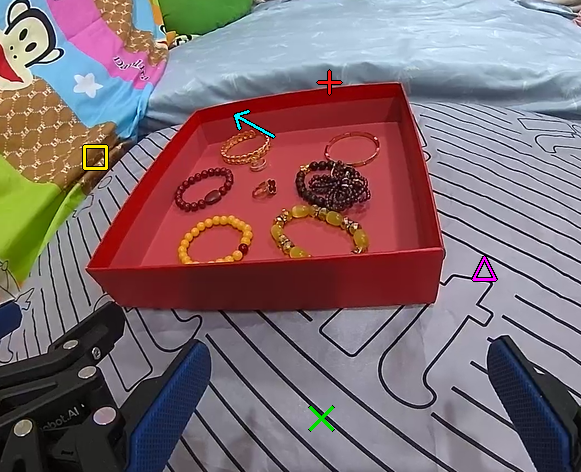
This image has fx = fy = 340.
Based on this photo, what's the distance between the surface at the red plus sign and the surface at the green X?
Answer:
They're about 440 mm apart.
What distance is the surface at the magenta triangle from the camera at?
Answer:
Estimated at 200 mm.
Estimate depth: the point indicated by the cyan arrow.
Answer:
I'd estimate 380 mm.
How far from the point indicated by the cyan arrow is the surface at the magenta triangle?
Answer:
I'd say 310 mm.
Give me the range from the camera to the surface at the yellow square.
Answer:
Roughly 475 mm.
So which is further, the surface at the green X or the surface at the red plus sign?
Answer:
The surface at the red plus sign is farther.
